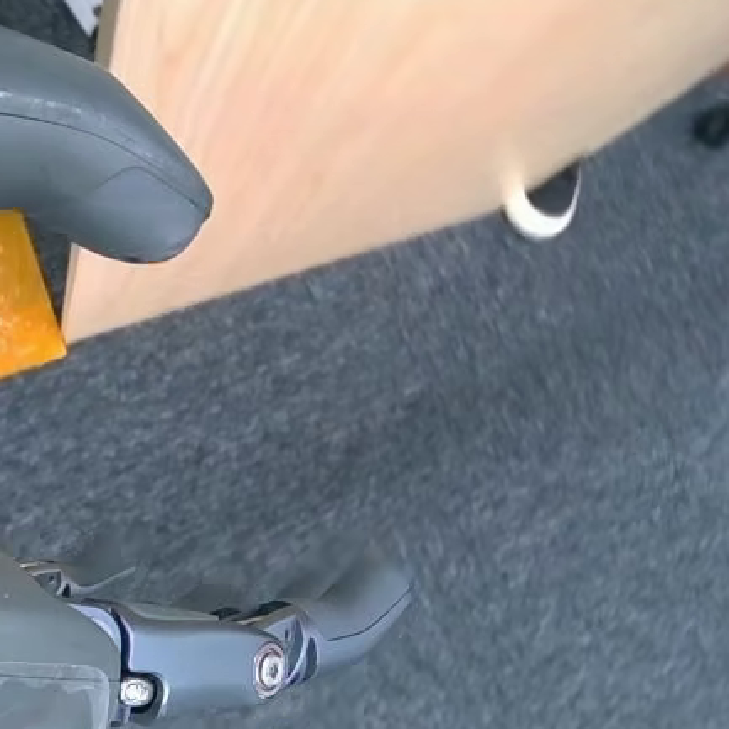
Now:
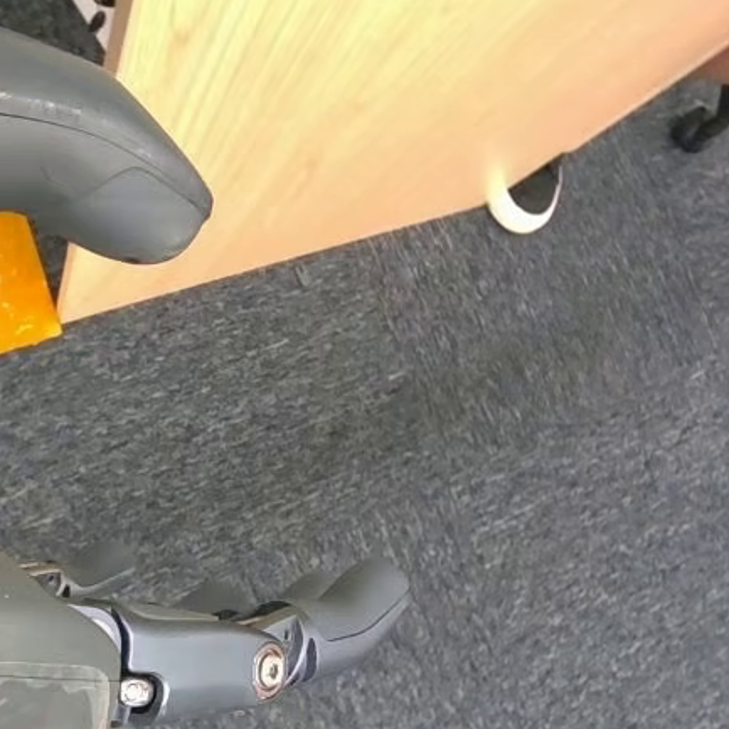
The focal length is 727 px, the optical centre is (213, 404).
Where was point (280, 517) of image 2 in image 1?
[295, 539]
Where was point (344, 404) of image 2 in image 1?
[359, 420]
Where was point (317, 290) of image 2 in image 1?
[329, 303]
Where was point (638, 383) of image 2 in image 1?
[665, 390]
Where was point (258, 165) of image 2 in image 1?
[262, 182]
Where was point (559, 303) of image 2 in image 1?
[581, 310]
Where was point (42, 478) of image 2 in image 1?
[49, 504]
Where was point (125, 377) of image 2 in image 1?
[133, 398]
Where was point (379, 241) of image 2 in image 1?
[393, 250]
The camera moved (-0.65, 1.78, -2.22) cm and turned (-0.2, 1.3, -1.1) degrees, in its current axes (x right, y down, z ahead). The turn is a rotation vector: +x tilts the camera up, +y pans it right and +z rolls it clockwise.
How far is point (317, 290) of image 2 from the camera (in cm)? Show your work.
Match in image 1: (329, 303)
Lens distortion: small
Without the rotation = (329, 303) rotated by (0.2, -1.3, 1.1) degrees = (314, 303)
Parallax in y = 303 − 290 = 13 px
Pixels from centre = 303 − 404 = -101 px
Depth = (focal length × move down − pixels from centre × move ahead) ÷ parallax = (727 × 1.78 − (-101) × (-2.22)) ÷ 13 = (1294.06 − 224.22) ÷ 13 = 1069.84 ÷ 13 = 82.3 cm
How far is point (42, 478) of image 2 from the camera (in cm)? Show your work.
Match in image 1: (49, 504)
Lens distortion: small
Without the rotation = (49, 504) rotated by (0.2, -1.3, 1.1) degrees = (30, 499)
Parallax in y = 499 − 478 = 21 px
Pixels from centre = 499 − 404 = 95 px
Depth = (focal length × move down − pixels from centre × move ahead) ÷ parallax = (727 × 1.78 − 95 × (-2.22)) ÷ 21 = (1294.06 − (-210.9)) ÷ 21 = 1504.96 ÷ 21 = 71.7 cm
